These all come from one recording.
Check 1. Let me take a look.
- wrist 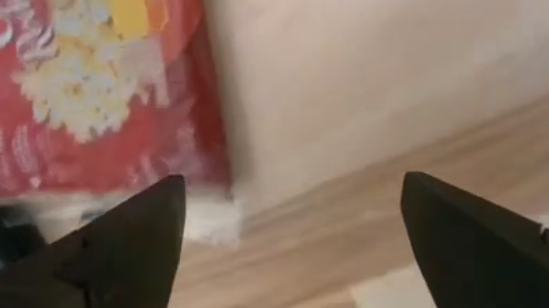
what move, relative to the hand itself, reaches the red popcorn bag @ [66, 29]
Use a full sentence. I can touch the red popcorn bag @ [66, 29] with my fingertips by moving 71 mm left, 34 mm up and 41 mm forward.
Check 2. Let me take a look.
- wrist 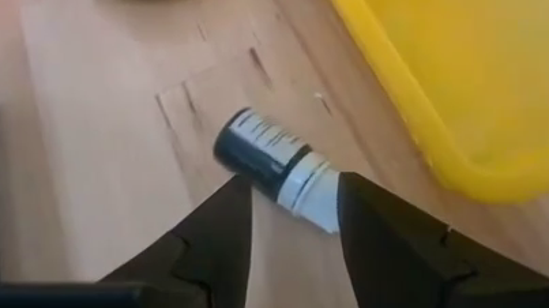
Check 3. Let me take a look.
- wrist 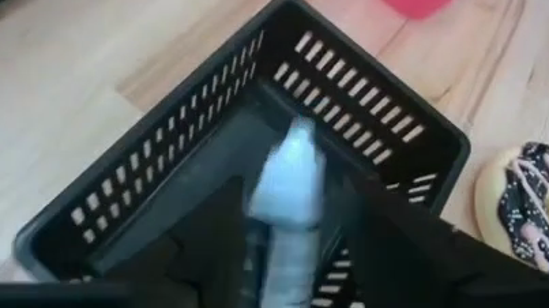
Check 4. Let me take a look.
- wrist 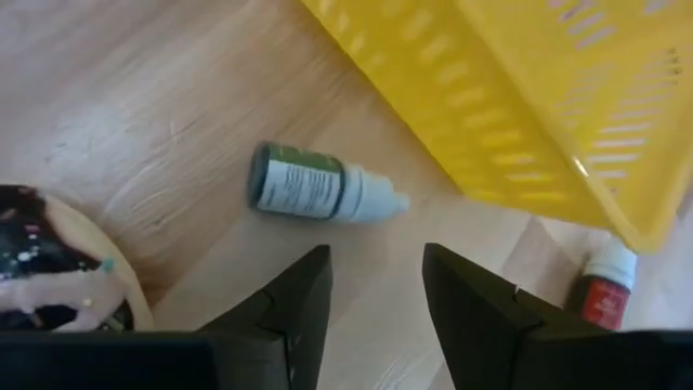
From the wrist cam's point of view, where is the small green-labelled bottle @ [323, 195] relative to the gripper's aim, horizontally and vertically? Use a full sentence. Lining up the fingers on the small green-labelled bottle @ [323, 195] means moving them 17 mm left and 23 mm up.
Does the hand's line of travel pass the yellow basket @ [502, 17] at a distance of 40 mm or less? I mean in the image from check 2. no
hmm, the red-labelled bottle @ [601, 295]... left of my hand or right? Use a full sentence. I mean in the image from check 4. In the photo, the red-labelled bottle @ [601, 295] is found to the right of the gripper.
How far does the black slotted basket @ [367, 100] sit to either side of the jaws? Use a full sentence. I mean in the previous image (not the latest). The side offset from the fingertips to the black slotted basket @ [367, 100] works out to 44 mm right.
